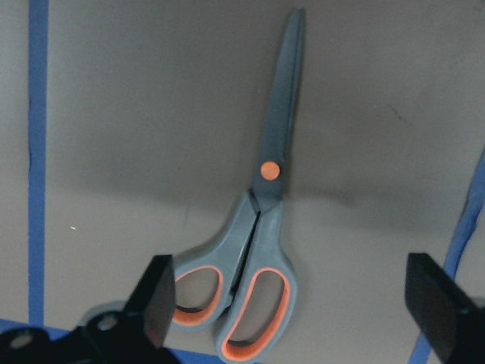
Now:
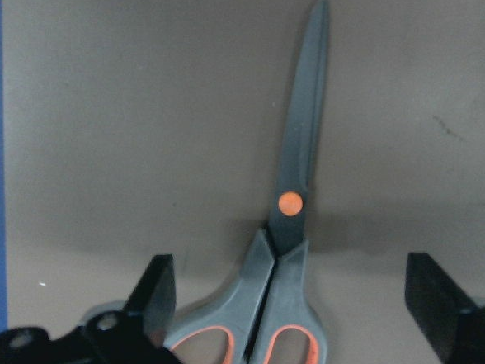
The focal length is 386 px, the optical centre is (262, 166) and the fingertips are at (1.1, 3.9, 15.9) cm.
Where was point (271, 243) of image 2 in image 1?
[254, 202]
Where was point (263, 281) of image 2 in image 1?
[247, 232]
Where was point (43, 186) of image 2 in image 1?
[75, 149]
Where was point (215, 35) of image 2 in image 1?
[213, 34]
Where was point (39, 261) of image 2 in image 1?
[71, 209]
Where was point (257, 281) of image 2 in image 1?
[242, 231]
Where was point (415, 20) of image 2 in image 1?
[374, 26]
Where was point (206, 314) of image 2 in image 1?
[201, 256]
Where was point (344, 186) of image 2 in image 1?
[314, 159]
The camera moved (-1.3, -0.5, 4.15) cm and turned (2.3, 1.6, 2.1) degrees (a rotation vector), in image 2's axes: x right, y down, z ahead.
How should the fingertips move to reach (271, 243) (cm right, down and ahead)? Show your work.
Same point in image 1: (254, 202)
Lens distortion: small
Corrected for the turn = (254, 202) rotated by (-2.3, -1.6, -2.1) degrees = (245, 218)
Shift in x = 245 - 271 = -26 px
Pixels from centre = 245 - 262 = -17 px
Depth = (focal length · move right - pixels from centre · move ahead) / shift = (386 · (-1.3) - (-17) · 4.15) / (-26) = (-501.8 - (-70.55)) / (-26) = -431.25 / (-26) = 16.6 cm
Right of the camera = (x - centre x) · depth / focal length = (271 - 262) · 16.6 / 386 = 0.4 cm
Down from the camera = (y - centre y) · depth / focal length = (243 - 166) · 16.6 / 386 = 3.3 cm
From the fingertips = (right, down, depth) - fingertips = (0.4, 3.3, 16.6) - (1.1, 3.9, 15.9) = (-0.7, -0.6, 0.7) cm
Between the fingers? maybe
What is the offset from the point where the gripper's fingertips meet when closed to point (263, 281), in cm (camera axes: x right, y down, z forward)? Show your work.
Same point in image 1: (247, 232)
Lens distortion: small
Corrected for the turn = (247, 232) rotated by (-2.3, -1.6, -2.1) degrees = (239, 249)
Shift in y = 249 - 281 = -32 px
Pixels from centre = 249 - 166 = 83 px
Depth = (focal length · move down - pixels from centre · move ahead) / shift = (386 · (-0.5) - 83 · 4.15) / (-32) = (-193 - 344.45) / (-32) = -537.45 / (-32) = 16.8 cm
Right of the camera = (x - centre x) · depth / focal length = (263 - 262) · 16.8 / 386 = 0.0 cm
Down from the camera = (y - centre y) · depth / focal length = (281 - 166) · 16.8 / 386 = 5.0 cm
From the fingertips = (right, down, depth) - fingertips = (0.0, 5.0, 16.8) - (1.1, 3.9, 15.9) = (-1.1, 1.1, 0.9) cm
Between the fingers? maybe
